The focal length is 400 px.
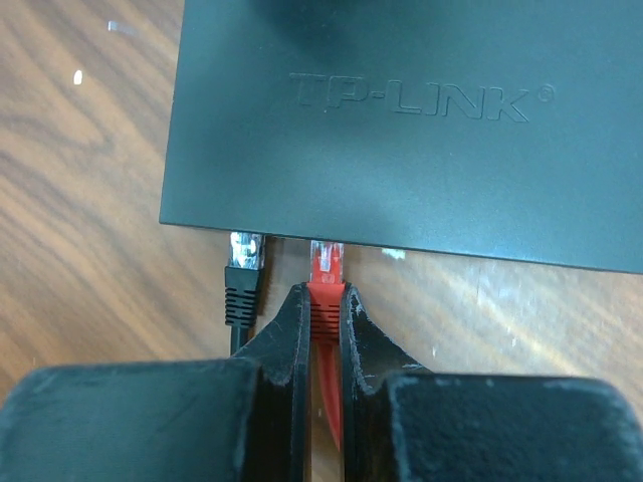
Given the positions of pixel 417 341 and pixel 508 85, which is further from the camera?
pixel 417 341

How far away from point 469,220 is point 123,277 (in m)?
0.14

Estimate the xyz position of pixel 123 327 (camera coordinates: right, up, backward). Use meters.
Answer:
(-0.085, -0.033, -0.162)

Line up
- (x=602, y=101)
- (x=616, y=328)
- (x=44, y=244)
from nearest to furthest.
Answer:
(x=602, y=101) < (x=616, y=328) < (x=44, y=244)

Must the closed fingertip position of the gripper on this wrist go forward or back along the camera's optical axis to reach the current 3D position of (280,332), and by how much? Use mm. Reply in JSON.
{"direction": "back", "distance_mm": 50}

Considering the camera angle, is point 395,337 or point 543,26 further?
point 395,337

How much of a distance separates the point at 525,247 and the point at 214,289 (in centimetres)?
11.4

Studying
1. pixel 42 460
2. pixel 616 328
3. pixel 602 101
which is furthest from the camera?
pixel 616 328

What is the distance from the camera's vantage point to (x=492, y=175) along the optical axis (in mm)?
121

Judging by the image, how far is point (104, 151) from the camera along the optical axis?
0.16m

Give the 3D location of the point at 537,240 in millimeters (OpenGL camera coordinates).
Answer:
(64, 2, -121)

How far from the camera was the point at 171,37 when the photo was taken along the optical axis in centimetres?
16.2

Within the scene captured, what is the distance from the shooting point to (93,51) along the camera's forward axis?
165mm

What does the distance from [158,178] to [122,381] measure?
0.471 ft

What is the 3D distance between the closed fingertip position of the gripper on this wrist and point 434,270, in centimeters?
4.2

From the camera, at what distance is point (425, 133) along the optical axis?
12.3cm

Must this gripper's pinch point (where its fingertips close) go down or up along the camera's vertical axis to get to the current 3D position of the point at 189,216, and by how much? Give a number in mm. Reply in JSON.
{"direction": "up", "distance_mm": 28}

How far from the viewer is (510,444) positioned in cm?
3.1

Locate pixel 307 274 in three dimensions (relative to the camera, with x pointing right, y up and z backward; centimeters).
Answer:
(-0.8, -1.1, -15.5)

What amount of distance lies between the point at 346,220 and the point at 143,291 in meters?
0.09

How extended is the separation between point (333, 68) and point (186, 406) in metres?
0.12

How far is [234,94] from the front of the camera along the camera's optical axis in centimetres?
12.9

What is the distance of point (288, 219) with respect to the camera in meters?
0.13

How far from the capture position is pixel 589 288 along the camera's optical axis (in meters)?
0.14

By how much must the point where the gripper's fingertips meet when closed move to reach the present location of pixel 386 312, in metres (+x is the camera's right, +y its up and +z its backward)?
(0.023, -0.007, -0.003)

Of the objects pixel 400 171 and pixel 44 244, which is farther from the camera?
pixel 44 244
